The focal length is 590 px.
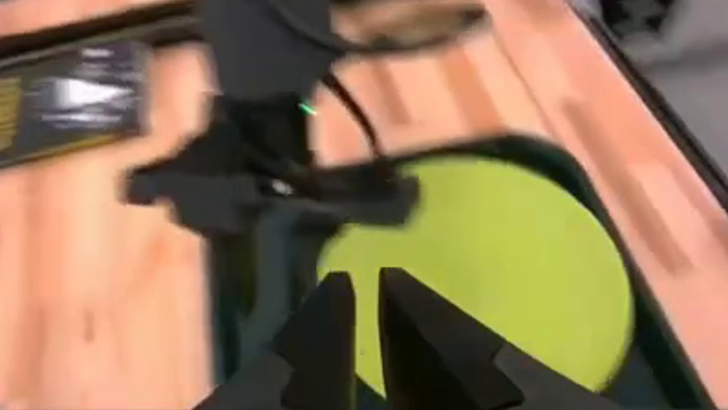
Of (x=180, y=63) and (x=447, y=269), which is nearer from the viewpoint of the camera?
(x=447, y=269)

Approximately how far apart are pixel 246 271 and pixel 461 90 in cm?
36.9

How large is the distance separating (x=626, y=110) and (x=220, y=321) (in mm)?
451

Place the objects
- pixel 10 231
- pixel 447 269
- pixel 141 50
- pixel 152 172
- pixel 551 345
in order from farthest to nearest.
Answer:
1. pixel 141 50
2. pixel 10 231
3. pixel 447 269
4. pixel 551 345
5. pixel 152 172

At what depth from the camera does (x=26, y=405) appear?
1.546ft

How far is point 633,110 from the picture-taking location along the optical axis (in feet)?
2.044

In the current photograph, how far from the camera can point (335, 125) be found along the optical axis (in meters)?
0.632

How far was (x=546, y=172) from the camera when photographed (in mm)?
565

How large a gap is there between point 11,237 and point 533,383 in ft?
2.061

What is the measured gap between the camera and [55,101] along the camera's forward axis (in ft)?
2.135

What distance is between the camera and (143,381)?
0.481 meters

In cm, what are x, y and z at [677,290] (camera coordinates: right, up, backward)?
(25.4, -6.9, -50.8)

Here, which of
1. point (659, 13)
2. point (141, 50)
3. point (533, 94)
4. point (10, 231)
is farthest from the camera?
point (659, 13)

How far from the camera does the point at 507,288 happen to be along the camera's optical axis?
0.511m

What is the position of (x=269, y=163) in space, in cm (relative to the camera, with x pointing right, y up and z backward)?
(-4.9, 2.1, -30.0)

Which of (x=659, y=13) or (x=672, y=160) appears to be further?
(x=659, y=13)

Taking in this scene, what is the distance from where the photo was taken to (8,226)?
577 millimetres

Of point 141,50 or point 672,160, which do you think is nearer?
point 672,160

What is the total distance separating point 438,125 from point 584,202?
0.165 m

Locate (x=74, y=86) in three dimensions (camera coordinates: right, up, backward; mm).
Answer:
(-341, 139, -663)

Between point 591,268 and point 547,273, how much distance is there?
0.034m

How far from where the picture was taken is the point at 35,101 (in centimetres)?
65.2

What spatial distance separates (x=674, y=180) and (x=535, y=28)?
24.1 centimetres
